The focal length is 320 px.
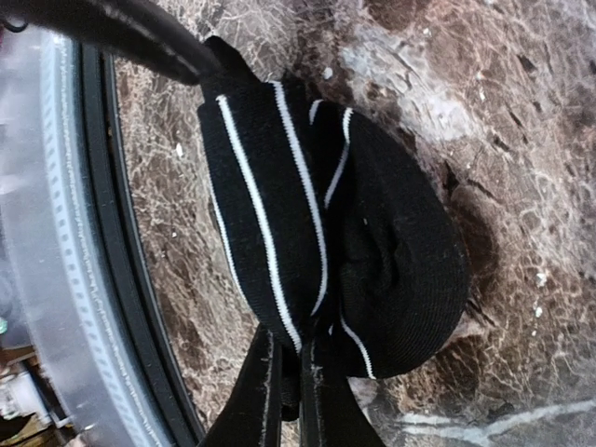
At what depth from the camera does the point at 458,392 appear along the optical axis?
0.240 ft

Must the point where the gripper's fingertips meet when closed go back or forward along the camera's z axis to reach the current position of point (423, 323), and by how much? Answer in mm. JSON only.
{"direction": "back", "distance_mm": 17}

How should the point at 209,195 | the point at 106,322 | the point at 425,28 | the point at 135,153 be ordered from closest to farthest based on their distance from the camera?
1. the point at 425,28
2. the point at 209,195
3. the point at 135,153
4. the point at 106,322

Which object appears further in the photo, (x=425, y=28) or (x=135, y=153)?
(x=135, y=153)

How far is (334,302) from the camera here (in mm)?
78

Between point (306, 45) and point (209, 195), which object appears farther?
point (209, 195)

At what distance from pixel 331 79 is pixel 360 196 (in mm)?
33

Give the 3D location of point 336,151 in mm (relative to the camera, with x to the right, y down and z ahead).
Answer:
(12, -18, 75)

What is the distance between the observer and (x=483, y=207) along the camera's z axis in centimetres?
6.4

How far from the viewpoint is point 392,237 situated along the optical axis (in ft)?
0.23

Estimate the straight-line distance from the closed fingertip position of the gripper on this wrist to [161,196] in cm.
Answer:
8.1

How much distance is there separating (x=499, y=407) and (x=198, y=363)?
0.400 ft

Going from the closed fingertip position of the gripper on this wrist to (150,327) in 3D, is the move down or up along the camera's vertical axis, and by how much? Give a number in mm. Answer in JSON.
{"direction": "down", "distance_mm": 24}

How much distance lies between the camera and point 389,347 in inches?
2.74

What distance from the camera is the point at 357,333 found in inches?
2.99

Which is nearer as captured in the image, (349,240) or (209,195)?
(349,240)

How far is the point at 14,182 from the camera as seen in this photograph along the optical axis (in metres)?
0.29

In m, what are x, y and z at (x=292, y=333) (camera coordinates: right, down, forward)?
(0.001, 0.026, 0.072)

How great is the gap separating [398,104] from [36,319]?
0.49 meters

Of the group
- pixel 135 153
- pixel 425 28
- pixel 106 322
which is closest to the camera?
pixel 425 28

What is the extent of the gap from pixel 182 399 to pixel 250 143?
0.15 m

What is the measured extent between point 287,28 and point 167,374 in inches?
6.77

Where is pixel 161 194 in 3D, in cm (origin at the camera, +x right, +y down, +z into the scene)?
(-5.3, -1.2, 12.4)

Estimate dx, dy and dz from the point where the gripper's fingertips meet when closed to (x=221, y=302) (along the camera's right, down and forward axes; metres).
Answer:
(-0.027, -0.001, 0.036)

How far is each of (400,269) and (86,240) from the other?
0.596 feet

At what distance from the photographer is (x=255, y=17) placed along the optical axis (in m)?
0.09

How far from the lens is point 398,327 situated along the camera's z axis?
0.07 metres
